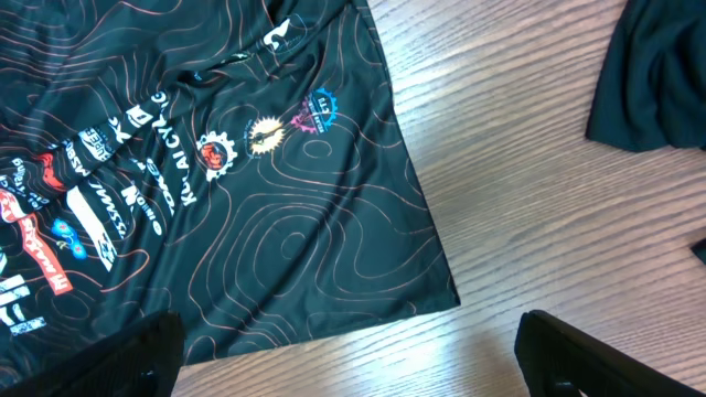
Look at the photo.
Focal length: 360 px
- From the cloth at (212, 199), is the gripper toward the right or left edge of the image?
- right
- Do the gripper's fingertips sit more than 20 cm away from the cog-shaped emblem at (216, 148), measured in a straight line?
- yes
